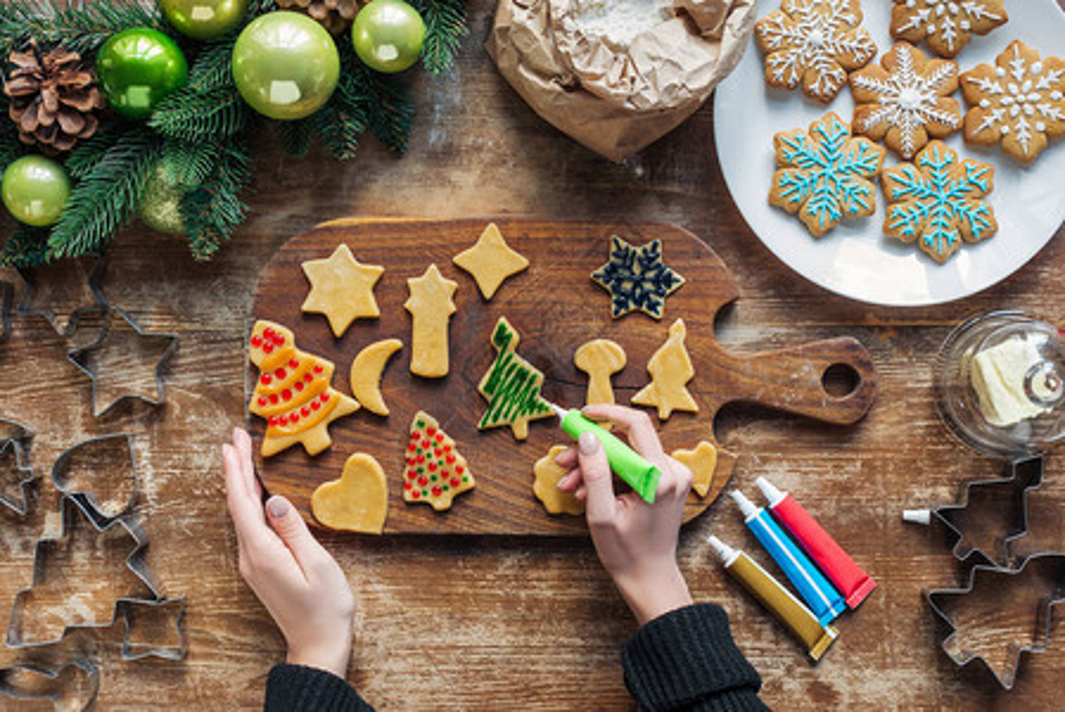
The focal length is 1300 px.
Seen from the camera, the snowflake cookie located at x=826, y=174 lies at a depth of 0.868 metres.
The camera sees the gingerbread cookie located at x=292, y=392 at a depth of 0.866 metres.
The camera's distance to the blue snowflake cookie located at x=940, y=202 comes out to 0.871 metres.
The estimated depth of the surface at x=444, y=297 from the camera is 0.871 metres.
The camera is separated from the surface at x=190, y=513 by 0.890 metres.
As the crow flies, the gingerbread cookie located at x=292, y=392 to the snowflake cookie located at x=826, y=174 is 0.384 metres.
